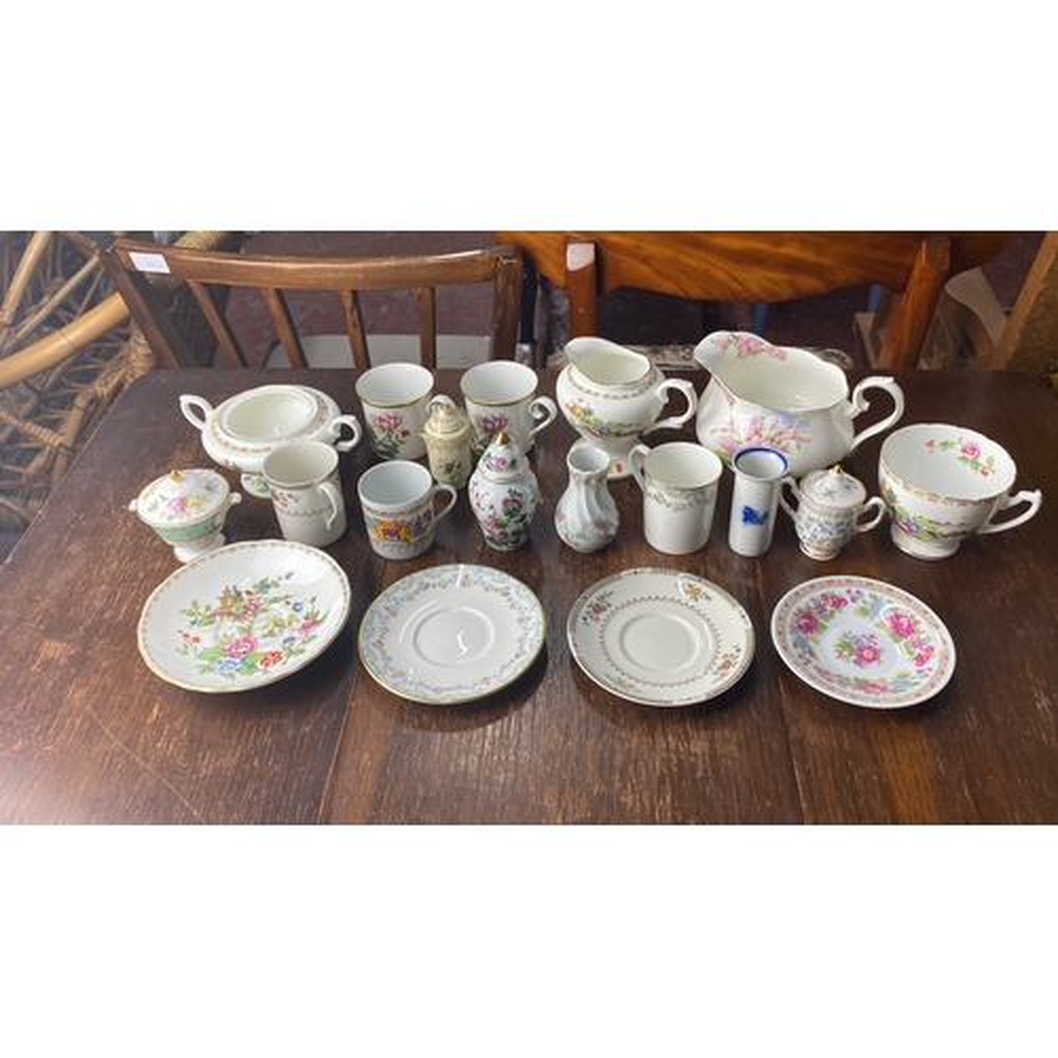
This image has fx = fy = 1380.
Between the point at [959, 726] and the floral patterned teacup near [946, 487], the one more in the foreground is the point at [959, 726].
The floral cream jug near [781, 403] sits 39.8 inches from the camera.
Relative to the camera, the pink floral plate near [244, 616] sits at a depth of 35.6 inches.
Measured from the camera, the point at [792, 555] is 36.7 inches away.
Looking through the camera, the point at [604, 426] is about 37.9 inches away.
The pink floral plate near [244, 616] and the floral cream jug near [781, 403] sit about 16.4 inches from each other.
